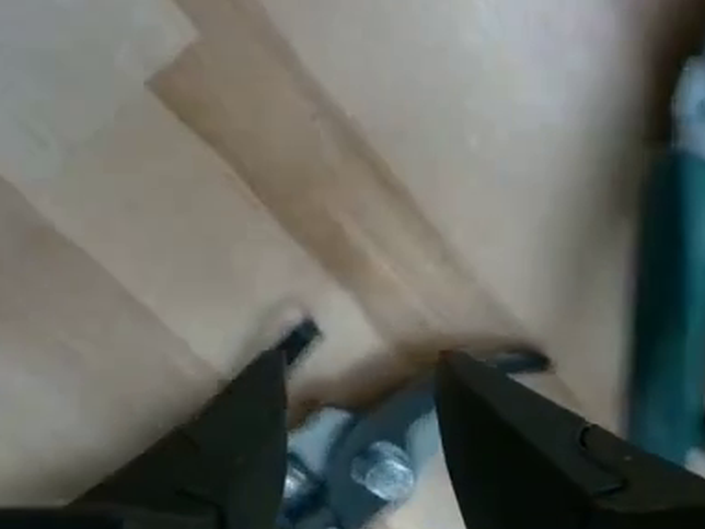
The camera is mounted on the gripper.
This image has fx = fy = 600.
<question>Tell me if the tool tip is pointed at the pruning shears at pixel 348,478 with no more than 5 centimetres of miss. Return JSON.</question>
<answer>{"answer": true}</answer>
<question>Distance the end effector must still advance to draw even with the pruning shears at pixel 348,478, in centimeters? Return JSON.</question>
<answer>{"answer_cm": 2.1}</answer>
